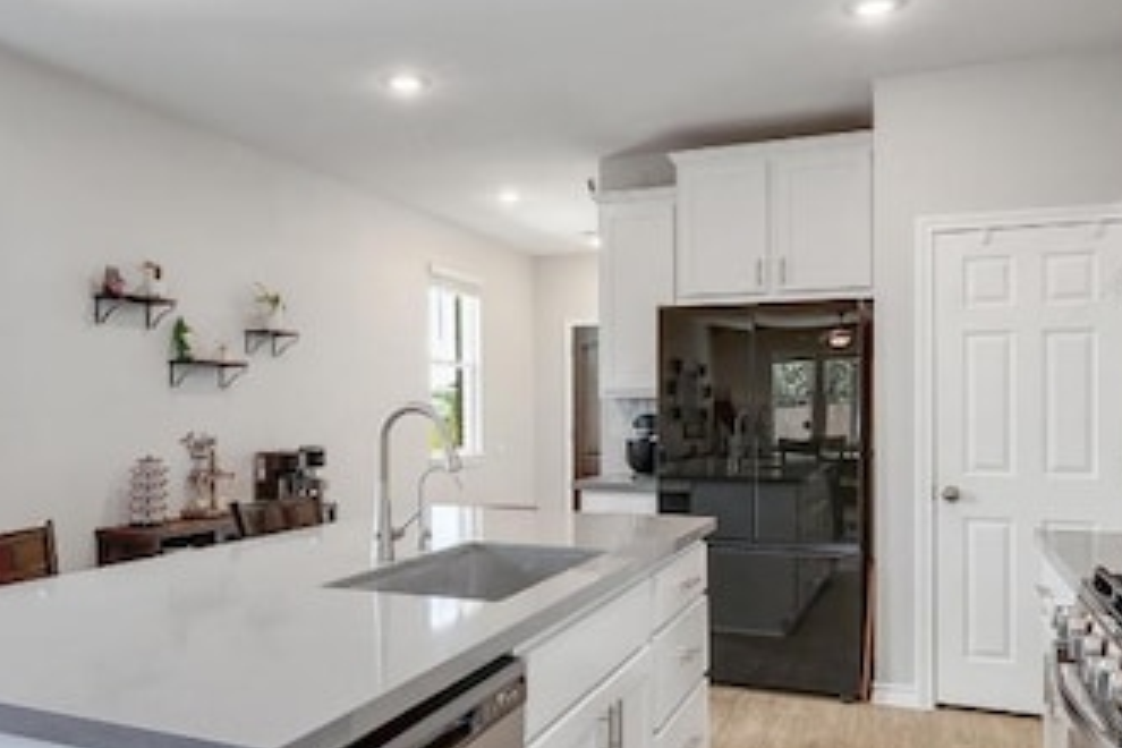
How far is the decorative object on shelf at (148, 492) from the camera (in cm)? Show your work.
Endpoints: (149, 454), (149, 523)
Real span ≈ 30.0 cm
Apparent span = 523 − 454 = 69 px
Focal length ≈ 1020 px
Depth = focal length × real span ÷ apparent span = 1020 × 30.0 ÷ 69 = 443.5 cm
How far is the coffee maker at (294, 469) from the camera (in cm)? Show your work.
Endpoints: (253, 465), (325, 465)
Real span ≈ 36.2 cm
Apparent span = 325 − 253 = 72 px
Depth = focal length × real span ÷ apparent span = 1020 × 36.2 ÷ 72 = 512.8 cm
